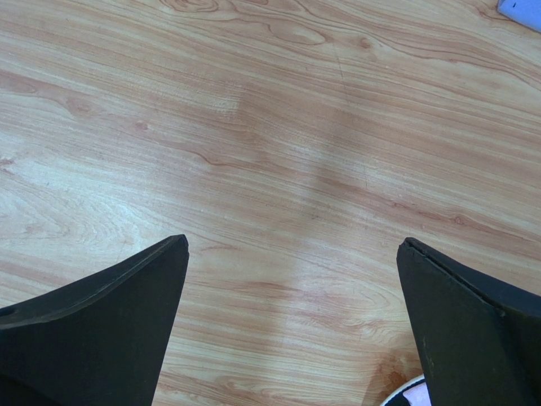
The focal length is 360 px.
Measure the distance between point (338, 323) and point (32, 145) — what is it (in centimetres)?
27.9

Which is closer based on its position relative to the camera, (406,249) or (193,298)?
(406,249)

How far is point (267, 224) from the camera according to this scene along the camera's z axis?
29.1cm

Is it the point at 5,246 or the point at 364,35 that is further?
the point at 5,246

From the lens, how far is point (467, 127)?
28.1 centimetres

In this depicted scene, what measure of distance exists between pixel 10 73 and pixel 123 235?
0.147 m

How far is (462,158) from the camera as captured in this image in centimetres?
28.4

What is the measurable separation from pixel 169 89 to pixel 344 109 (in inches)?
5.34

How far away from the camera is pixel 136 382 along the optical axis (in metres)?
0.106

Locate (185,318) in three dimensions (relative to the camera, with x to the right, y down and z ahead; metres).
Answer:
(-0.068, 0.094, 0.300)

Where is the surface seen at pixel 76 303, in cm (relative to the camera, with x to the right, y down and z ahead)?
(-4.3, 2.2, 8.3)

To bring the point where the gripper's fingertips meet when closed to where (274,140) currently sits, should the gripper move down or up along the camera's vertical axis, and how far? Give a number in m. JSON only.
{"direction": "up", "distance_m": 0.065}

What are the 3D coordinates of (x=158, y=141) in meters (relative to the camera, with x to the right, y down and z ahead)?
(-0.086, -0.047, 0.286)

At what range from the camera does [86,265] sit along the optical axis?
0.297m

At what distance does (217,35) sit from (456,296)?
256 mm

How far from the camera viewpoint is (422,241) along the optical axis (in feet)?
0.955

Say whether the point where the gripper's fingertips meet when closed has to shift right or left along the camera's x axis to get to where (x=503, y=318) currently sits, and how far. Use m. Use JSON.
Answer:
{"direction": "right", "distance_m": 0.039}

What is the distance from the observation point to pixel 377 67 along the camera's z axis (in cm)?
27.8

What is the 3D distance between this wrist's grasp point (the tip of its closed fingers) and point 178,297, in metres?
0.049

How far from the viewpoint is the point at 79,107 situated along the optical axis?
28.4 cm

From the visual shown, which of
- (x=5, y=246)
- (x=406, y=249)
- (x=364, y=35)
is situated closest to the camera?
(x=406, y=249)

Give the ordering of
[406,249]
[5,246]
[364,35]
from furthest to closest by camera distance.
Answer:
[5,246]
[364,35]
[406,249]

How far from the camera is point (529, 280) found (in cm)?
29.3

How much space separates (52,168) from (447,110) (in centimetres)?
31.3

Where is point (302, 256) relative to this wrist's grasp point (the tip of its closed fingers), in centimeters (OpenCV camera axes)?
(1.8, 2.6, 14.4)

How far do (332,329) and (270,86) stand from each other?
203 mm

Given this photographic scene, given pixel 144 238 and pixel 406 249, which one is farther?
pixel 144 238
